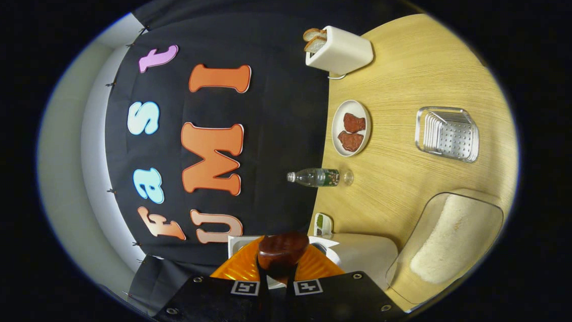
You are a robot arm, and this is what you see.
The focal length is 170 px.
Checking: how far is the spot at pixel (299, 133) from my camera right now?
I'd estimate 74.1 cm.
What's the as-the-crow-flies distance from the spot located at (282, 249) to the spot located at (362, 252)?
Looks like 24.0 cm.
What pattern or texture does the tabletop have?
The tabletop has a light wood grain pattern.
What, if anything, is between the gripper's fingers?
A dark reddish-brown, rounded object is between the gripper's fingers.
Need the farther of the spot located at (362, 252) and the spot at pixel (229, 216) from the camera.
The spot at pixel (229, 216) is deeper.
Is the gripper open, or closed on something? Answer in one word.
Closed
camera to the spot located at (282, 249) distance pls
About 7.7 cm.
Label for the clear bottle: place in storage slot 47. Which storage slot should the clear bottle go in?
The clear bottle should go in storage slot 47.
